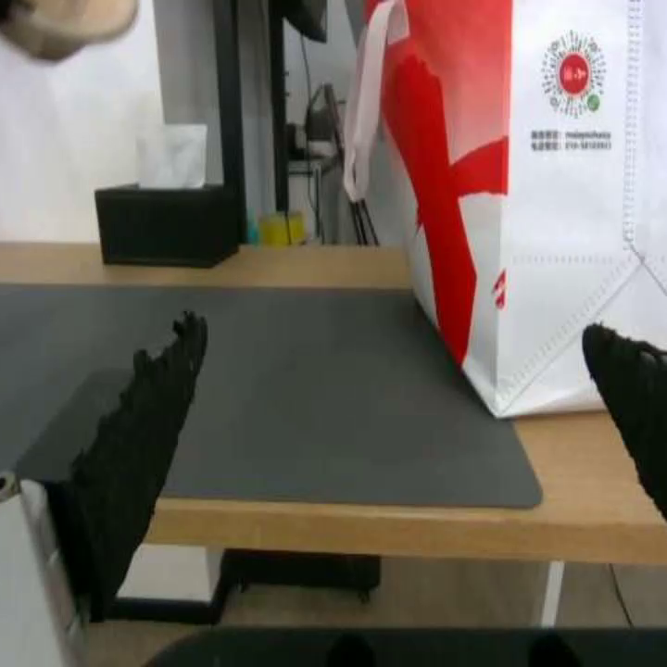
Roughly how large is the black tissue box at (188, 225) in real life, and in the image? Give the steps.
Physical size ≈ 23.7 cm
Edges: (98, 224), (242, 226)
Size in the image = √((242 - 98)² + (226 - 224)²) = 144 px
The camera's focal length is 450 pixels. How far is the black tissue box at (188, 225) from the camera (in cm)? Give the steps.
Distance = focal length × physical size / size in the image = 450 × 23.7 / 144 = 74.1 cm
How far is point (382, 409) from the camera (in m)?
0.371
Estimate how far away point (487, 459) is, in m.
0.315
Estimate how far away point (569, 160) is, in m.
0.317
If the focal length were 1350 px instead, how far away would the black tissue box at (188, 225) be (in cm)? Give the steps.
Distance = focal length × physical size / size in the image = 1350 × 23.7 / 144 = 222.2 cm
